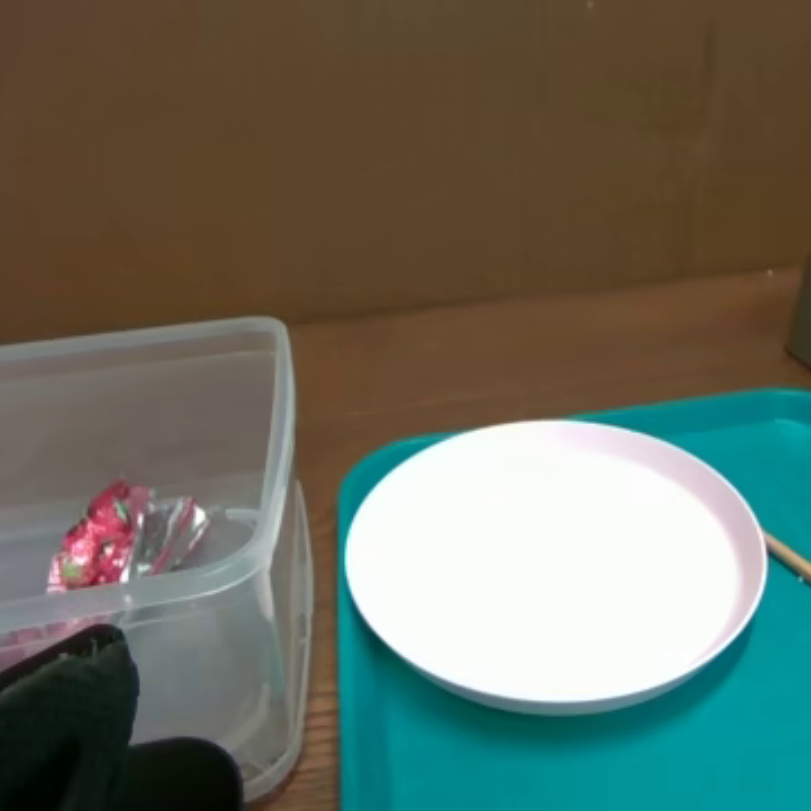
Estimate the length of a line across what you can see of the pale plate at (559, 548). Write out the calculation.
Actual size ≈ 18.0 cm
Edges: (345, 567), (767, 567)
Apparent size = 767 - 345 = 422 px
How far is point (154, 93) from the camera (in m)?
0.51
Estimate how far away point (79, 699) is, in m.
0.08
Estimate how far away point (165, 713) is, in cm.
22.5
